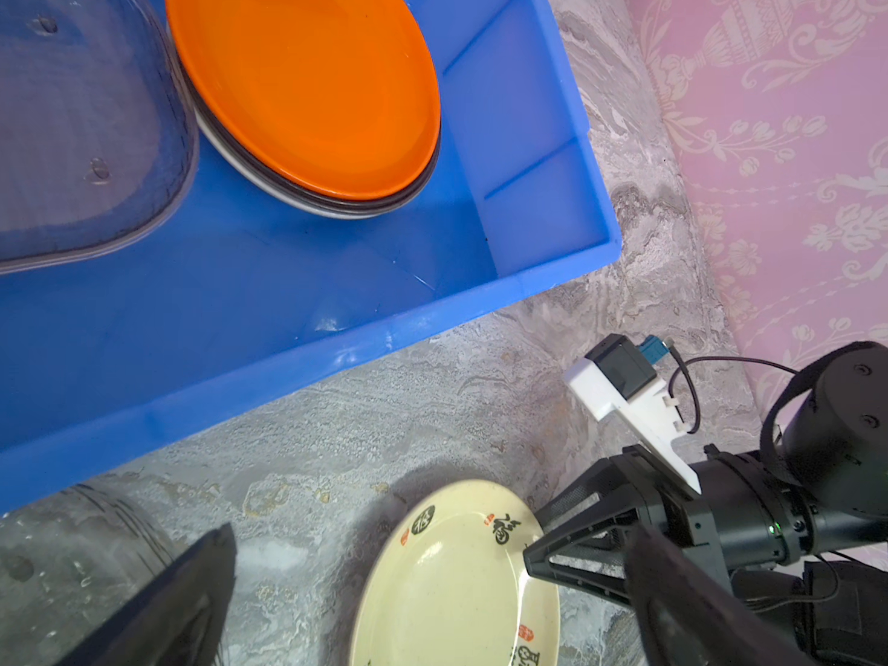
Of the blue plastic bin near (25, 378) and the orange plate near (303, 53), the object located closer to the end-effector's fingertips is the blue plastic bin.
For the blue plastic bin near (25, 378) to get to the cream plate near (456, 617), it must be dragged across the image to the right.
Considering only the image's vertical axis, the way the blue plastic bin near (25, 378) lies from the cream plate near (456, 617) is up.
Pushing the blue plastic bin near (25, 378) to the cream plate near (456, 617) moves it, in depth from the camera, farther
